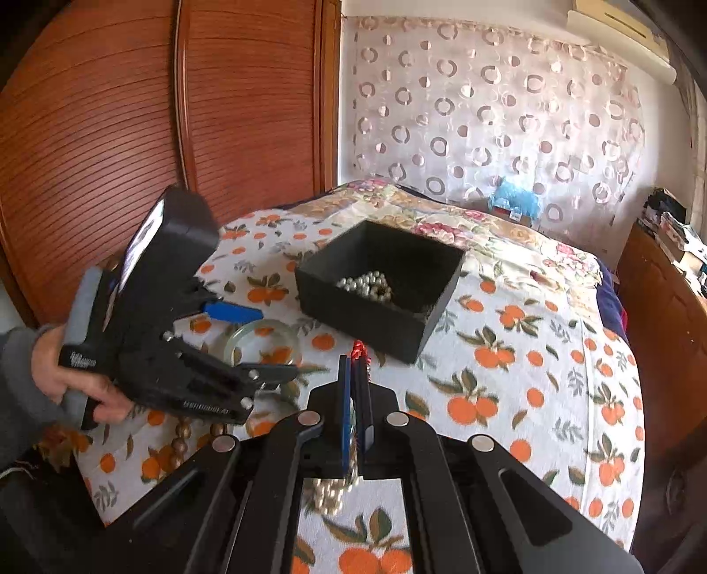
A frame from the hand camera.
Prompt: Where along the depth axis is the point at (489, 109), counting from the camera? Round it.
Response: Roughly 136 cm.

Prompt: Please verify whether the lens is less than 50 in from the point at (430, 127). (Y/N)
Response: N.

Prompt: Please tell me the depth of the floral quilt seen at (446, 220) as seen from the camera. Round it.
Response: Roughly 117 cm.

